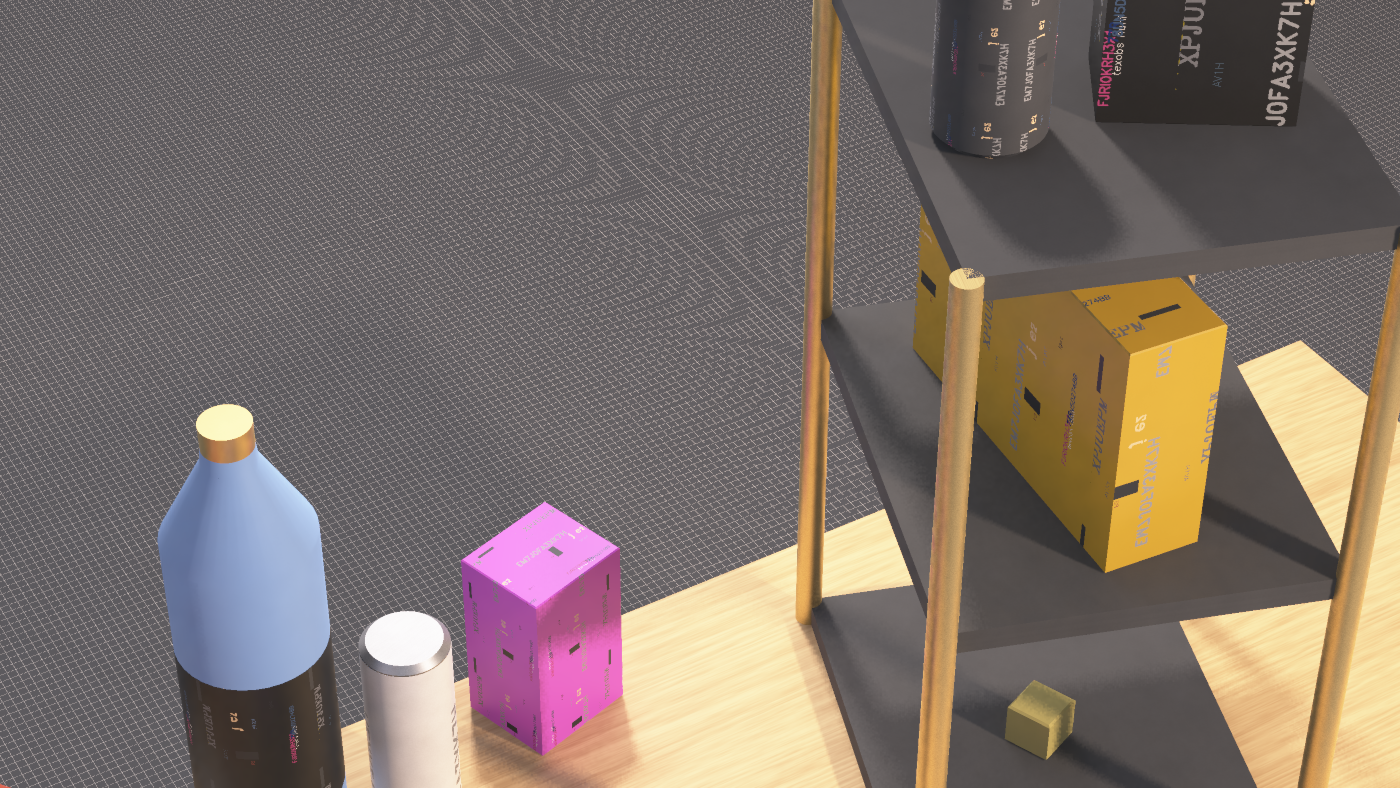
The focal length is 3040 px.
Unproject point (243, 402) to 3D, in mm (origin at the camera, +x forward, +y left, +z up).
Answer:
(3501, 525, -10)

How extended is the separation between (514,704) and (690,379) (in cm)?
170.3

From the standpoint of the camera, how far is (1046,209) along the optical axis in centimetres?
147.7

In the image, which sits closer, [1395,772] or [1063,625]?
[1063,625]

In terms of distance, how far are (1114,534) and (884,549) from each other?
410 millimetres

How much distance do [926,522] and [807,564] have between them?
270 mm

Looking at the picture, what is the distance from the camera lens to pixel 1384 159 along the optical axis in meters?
3.880

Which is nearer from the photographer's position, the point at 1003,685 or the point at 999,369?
the point at 999,369

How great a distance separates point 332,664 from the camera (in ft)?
5.661

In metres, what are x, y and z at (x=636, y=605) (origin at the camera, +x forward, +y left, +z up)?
(3.239, 0.068, -0.225)

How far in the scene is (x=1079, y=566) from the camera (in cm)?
162.2

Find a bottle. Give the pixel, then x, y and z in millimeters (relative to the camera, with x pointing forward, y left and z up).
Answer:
(250, 618), at (1646, 243, -121)

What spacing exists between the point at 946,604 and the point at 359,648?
14.63 inches

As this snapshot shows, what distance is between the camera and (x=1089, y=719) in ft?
6.097

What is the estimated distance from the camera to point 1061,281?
144.7 centimetres

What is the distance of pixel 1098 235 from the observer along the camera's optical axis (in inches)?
57.51

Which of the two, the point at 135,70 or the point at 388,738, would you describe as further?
the point at 135,70

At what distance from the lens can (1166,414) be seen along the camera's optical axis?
5.127 ft
